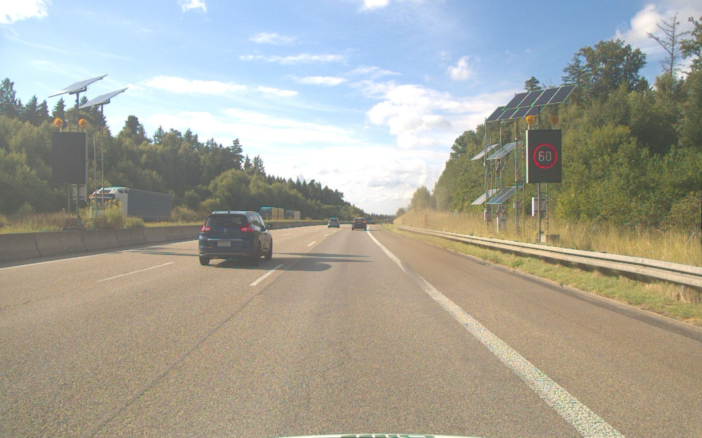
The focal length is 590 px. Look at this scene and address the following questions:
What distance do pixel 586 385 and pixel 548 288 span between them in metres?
8.13

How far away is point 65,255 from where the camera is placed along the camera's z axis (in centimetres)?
2149

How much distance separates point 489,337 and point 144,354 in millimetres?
4297

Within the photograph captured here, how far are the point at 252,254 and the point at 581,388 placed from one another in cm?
1256

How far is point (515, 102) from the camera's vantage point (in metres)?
25.2

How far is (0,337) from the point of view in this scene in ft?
24.0

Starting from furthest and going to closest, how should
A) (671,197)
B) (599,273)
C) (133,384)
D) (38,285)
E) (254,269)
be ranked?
(671,197), (254,269), (599,273), (38,285), (133,384)

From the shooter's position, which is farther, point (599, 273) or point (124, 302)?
point (599, 273)

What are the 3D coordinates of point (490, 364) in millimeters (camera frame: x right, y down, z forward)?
(1432, 1517, 6301)

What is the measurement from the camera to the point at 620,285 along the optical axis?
1247 cm

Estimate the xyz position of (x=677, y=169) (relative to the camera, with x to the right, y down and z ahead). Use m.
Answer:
(21.74, -2.98, 39.97)

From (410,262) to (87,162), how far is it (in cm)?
1412

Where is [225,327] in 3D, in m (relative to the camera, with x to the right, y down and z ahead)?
(-1.83, 1.49, 8.19)

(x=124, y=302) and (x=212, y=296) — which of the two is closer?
(x=124, y=302)

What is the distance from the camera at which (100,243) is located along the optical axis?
2531 cm

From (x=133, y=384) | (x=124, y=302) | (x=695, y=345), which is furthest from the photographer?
(x=124, y=302)

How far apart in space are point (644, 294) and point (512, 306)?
259 cm

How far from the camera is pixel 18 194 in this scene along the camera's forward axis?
77.5 metres

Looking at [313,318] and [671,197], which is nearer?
[313,318]

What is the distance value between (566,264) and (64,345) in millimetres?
13504

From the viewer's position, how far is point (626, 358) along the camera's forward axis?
6648 mm

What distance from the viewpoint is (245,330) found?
318 inches

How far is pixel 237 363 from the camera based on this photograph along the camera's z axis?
622 cm
